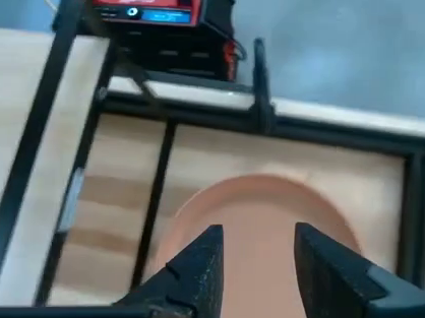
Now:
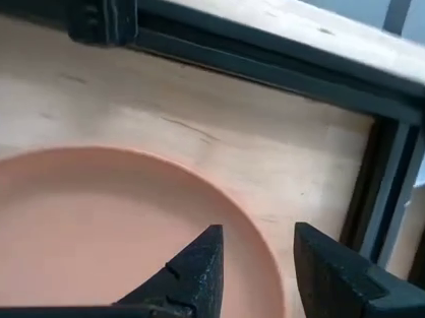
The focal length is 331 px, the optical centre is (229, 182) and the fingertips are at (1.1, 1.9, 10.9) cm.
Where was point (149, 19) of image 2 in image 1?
[281, 123]
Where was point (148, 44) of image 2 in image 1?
[281, 131]
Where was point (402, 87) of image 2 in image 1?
[410, 138]
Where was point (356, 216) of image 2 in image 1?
[402, 213]
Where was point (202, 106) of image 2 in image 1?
[309, 159]
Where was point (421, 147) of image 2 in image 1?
out of view
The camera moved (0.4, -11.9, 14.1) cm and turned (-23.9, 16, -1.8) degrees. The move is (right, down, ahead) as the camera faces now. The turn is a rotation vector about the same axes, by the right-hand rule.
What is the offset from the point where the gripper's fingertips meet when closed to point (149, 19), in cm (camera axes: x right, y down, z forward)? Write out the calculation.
Same point in image 1: (281, 123)
Lens distortion: small
Without the rotation = (281, 123) rotated by (23.9, -16, 1.8) degrees = (192, -41)
Disparity in y = -41 - 19 = -60 px
Pixels from centre = -41 - 182 = -223 px
Depth = (focal length * move down - pixels from centre * move ahead) / disparity = (331 * (-11.9) - (-223) * 14.1) / (-60) = (-3938.9 - (-3144.3)) / (-60) = -794.6 / (-60) = 13.2 cm
Right of the camera = (x - centre x) * depth / focal length = (149 - 229) * 13.2 / 331 = -3.2 cm
Down from the camera = (y - centre y) * depth / focal length = (19 - 182) * 13.2 / 331 = -6.5 cm
From the fingertips = (right, down, depth) - fingertips = (-3.2, -6.5, 13.2) - (1.1, 1.9, 10.9) = (-4.3, -8.4, 2.3) cm
Between the fingers? no
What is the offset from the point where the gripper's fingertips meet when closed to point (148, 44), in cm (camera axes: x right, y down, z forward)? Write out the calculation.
Same point in image 1: (281, 131)
Lens distortion: small
Without the rotation = (281, 131) rotated by (23.9, -16, 1.8) degrees = (192, -30)
Disparity in y = -30 - 44 = -74 px
Pixels from centre = -30 - 182 = -212 px
Depth = (focal length * move down - pixels from centre * move ahead) / disparity = (331 * (-11.9) - (-212) * 14.1) / (-74) = (-3938.9 - (-2989.2)) / (-74) = -949.7 / (-74) = 12.8 cm
Right of the camera = (x - centre x) * depth / focal length = (148 - 229) * 12.8 / 331 = -3.1 cm
Down from the camera = (y - centre y) * depth / focal length = (44 - 182) * 12.8 / 331 = -5.3 cm
From the fingertips = (right, down, depth) - fingertips = (-3.1, -5.3, 12.8) - (1.1, 1.9, 10.9) = (-4.2, -7.2, 1.9) cm
Between the fingers? no
